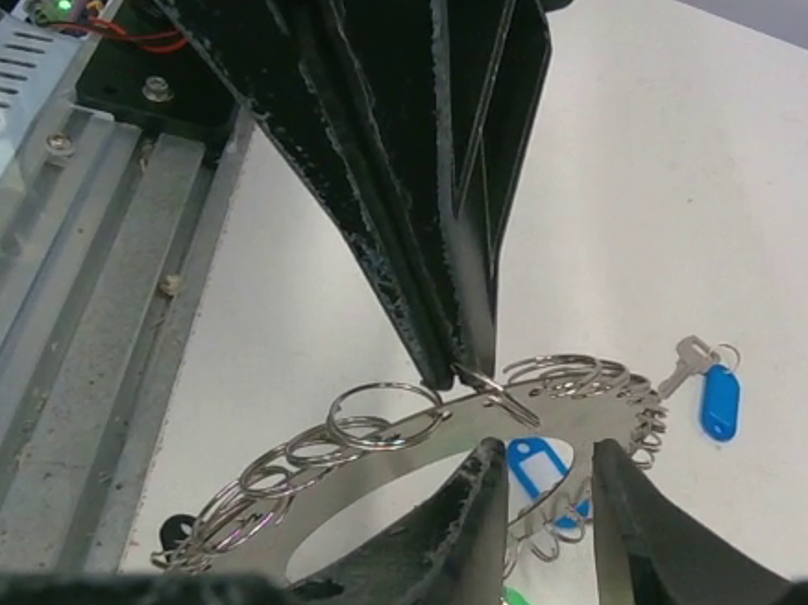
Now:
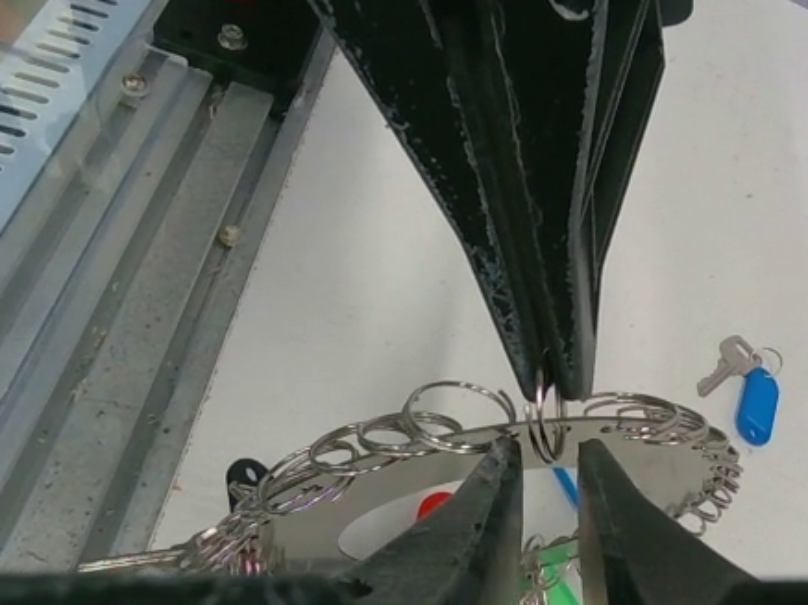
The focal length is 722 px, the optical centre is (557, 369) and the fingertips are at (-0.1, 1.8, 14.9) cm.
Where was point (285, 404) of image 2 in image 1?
[240, 447]
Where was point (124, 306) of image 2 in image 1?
[65, 365]
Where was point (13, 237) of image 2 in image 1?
out of view
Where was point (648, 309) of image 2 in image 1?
[601, 319]
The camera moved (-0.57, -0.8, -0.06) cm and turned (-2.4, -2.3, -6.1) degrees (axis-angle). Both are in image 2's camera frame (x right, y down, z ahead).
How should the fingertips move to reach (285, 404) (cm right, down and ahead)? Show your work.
Same point in image 1: (240, 447)
Lens distortion: small
Without the rotation = (240, 447) rotated by (2.4, 2.3, 6.1) degrees = (270, 384)
Shift in y = 384 − 404 = -20 px
Pixels from centre = 384 − 369 = 15 px
Depth = (focal length × move down − pixels from centre × move ahead) / shift = (722 × (-0.8) − 15 × (-0.06)) / (-20) = (-577.6 − (-0.9)) / (-20) = -576.7 / (-20) = 28.8 cm
Right of the camera = (x − centre x) × depth / focal length = (285 − 557) × 28.8 / 722 = -10.8 cm
Down from the camera = (y − centre y) × depth / focal length = (404 − 369) × 28.8 / 722 = 1.4 cm
From the fingertips = (right, down, depth) − fingertips = (-10.8, 1.4, 28.8) − (-0.1, 1.8, 14.9) = (-10.7, -0.4, 13.9) cm
Between the fingers? no
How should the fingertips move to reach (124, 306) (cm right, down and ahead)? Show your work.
Same point in image 1: (65, 365)
Lens distortion: small
Without the rotation = (65, 365) rotated by (2.4, 2.3, 6.1) degrees = (110, 286)
Shift in y = 286 − 306 = -20 px
Pixels from centre = 286 − 369 = -83 px
Depth = (focal length × move down − pixels from centre × move ahead) / shift = (722 × (-0.8) − (-83) × (-0.06)) / (-20) = (-577.6 − 4.98) / (-20) = -582.58 / (-20) = 29.1 cm
Right of the camera ≈ -17.6 cm
Down from the camera ≈ -2.6 cm
From the fingertips = (right, down, depth) − fingertips = (-17.6, -2.6, 29.1) − (-0.1, 1.8, 14.9) = (-17.5, -4.4, 14.2) cm
Between the fingers? no
